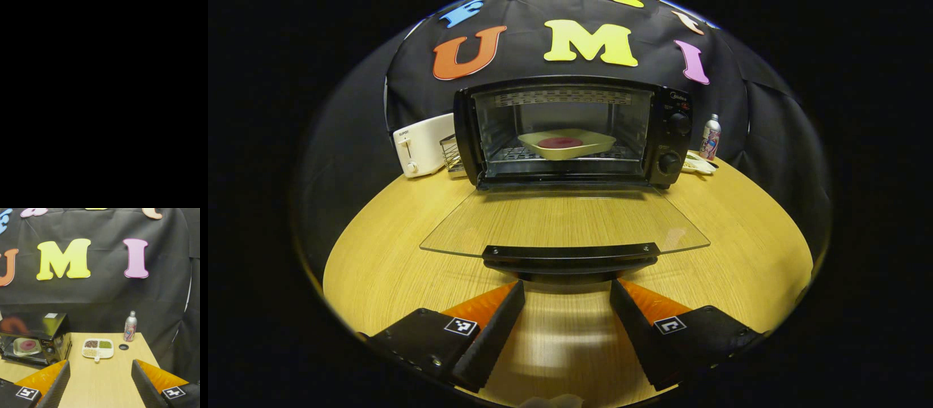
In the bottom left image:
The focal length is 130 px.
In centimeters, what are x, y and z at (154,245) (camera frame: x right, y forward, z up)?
(35.6, 65.0, 46.9)

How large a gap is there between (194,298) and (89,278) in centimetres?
74.1

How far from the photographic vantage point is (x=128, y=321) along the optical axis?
0.626 m

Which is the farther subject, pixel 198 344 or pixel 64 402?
pixel 198 344

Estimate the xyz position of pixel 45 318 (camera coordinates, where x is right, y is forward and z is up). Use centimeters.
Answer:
(-24.7, 52.0, -5.2)

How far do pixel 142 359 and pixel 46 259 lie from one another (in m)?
0.846

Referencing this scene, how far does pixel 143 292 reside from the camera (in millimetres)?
760

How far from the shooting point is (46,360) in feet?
1.335

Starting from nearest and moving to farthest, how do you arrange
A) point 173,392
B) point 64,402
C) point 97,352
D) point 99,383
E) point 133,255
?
point 173,392, point 64,402, point 99,383, point 97,352, point 133,255

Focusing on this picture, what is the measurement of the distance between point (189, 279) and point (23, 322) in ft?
3.567

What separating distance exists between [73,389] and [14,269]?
0.859 metres

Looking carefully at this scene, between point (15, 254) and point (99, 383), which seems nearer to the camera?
point (99, 383)

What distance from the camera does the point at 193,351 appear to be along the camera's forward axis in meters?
0.639

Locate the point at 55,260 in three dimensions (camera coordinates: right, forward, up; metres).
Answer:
(-0.281, 0.687, 0.342)

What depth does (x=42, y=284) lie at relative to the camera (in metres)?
0.730

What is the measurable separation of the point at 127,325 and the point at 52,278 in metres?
0.558

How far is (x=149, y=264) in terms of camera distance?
0.698 metres

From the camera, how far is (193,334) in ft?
2.214

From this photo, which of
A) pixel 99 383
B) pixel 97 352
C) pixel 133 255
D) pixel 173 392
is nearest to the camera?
pixel 173 392

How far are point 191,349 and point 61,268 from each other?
109.2 centimetres

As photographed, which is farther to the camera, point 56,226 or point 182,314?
point 182,314

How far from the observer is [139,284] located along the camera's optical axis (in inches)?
29.26

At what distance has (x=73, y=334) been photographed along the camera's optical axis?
29.06 inches
